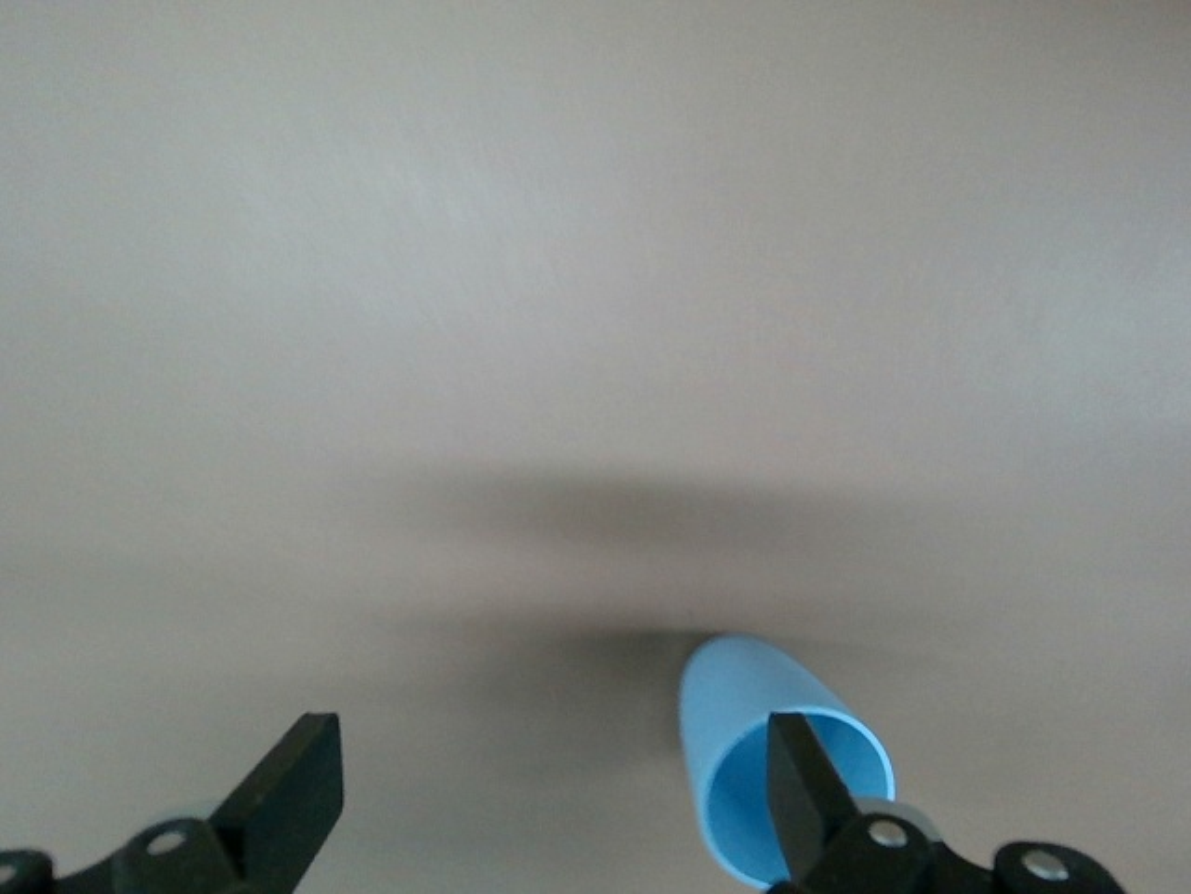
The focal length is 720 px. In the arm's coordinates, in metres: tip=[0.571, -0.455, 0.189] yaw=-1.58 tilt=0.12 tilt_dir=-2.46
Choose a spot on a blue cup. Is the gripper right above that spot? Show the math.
Blue cup: pixel (737, 678)
Going straight down, the gripper lands at: (550, 510)
Offset right in the picture ≈ 0.082 m
Offset up in the picture ≈ -0.065 m
Picture right, in the arm's axes = (cos(yaw), sin(yaw)) = (cos(-1.58), sin(-1.58)) = (-0.009, -1.000)
Picture up, in the arm's axes = (-sin(yaw), cos(yaw)) = (1.000, -0.009)
Move = offset right * picture right + offset up * picture up = 0.082 * (-0.009, -1.000) + (-0.065) * (1.000, -0.009) = (-0.066, -0.081) m
Target = tip + move = (0.571, -0.455) + (-0.066, -0.081) = (0.505, -0.536) m
Distance to move = sqrt((-0.066)^2 + (-0.081)^2) = 0.104 m
Lined up (within 0.02 m)? 0.104 >= 0.02, so no
